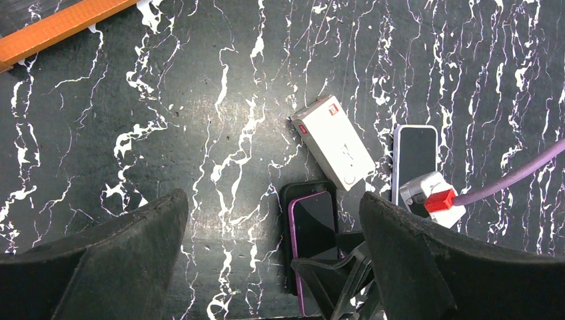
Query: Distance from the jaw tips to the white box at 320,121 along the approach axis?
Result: 18.0 cm or so.
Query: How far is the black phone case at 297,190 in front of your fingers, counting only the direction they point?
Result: Something like 12.9 cm.
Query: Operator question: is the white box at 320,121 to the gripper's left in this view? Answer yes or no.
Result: No
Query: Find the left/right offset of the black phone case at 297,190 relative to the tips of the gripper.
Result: Best guess: 2.8 cm right.
